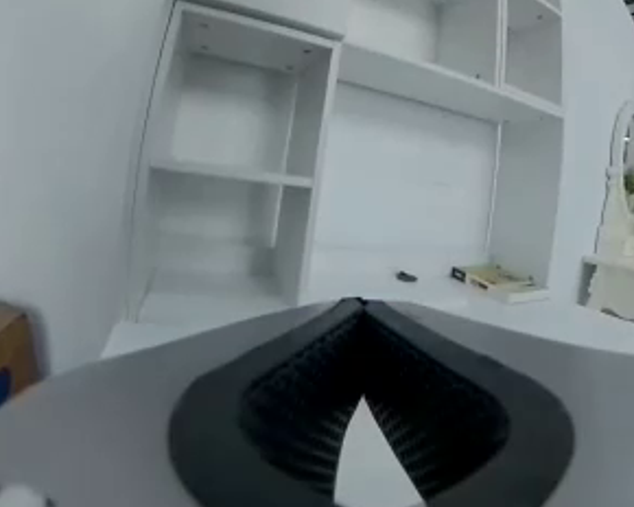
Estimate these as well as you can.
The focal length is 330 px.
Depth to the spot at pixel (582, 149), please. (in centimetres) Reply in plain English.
Somewhere near 111.6 centimeters.
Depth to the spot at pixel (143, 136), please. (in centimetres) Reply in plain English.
Somewhere near 43.6 centimeters.
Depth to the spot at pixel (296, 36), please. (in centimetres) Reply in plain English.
Somewhere near 45.3 centimeters.
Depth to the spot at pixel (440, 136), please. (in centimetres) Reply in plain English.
Somewhere near 85.2 centimeters.
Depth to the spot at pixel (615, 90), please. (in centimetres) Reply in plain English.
Somewhere near 114.9 centimeters.
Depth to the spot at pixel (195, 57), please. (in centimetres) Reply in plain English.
Somewhere near 61.1 centimeters.
